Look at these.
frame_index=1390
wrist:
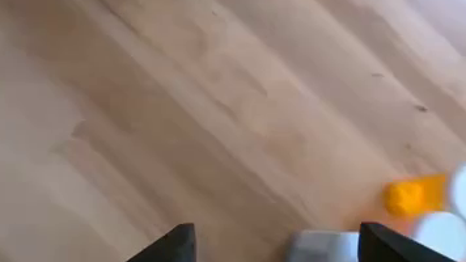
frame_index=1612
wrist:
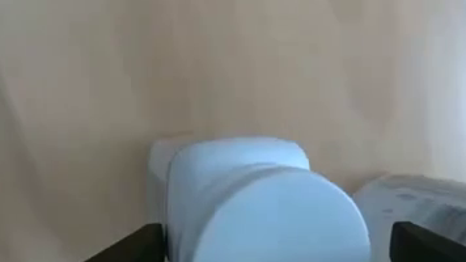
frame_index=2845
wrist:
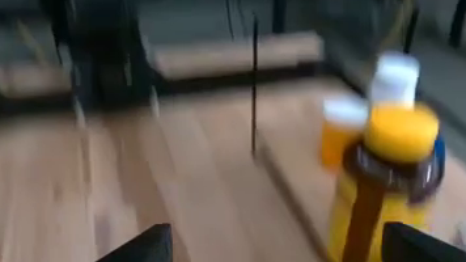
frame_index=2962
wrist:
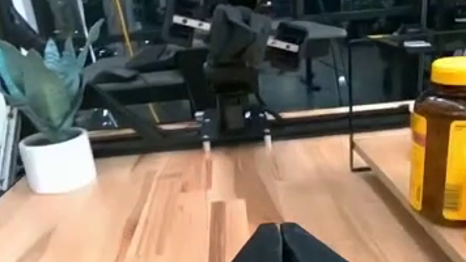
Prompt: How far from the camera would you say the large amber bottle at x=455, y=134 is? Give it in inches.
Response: 12.8 in.

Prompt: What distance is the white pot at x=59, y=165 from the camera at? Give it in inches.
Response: 24.1 in.

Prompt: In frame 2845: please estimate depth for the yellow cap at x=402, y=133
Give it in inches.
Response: 10.7 in.

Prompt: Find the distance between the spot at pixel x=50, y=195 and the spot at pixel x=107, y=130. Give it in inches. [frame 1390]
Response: 1.7 in.

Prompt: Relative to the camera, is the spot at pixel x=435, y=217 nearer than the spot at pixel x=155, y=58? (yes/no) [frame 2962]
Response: Yes.

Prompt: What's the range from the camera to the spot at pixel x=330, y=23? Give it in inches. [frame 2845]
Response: 130.3 in.

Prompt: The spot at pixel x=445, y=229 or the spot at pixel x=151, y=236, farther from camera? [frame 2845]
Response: The spot at pixel x=445, y=229.

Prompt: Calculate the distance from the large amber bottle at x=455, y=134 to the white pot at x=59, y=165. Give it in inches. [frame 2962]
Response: 20.2 in.

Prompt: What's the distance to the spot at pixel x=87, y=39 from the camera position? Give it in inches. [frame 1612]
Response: 5.7 in.

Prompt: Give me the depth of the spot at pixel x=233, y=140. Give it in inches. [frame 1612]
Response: 4.3 in.

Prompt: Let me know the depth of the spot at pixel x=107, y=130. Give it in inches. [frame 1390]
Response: 8.5 in.

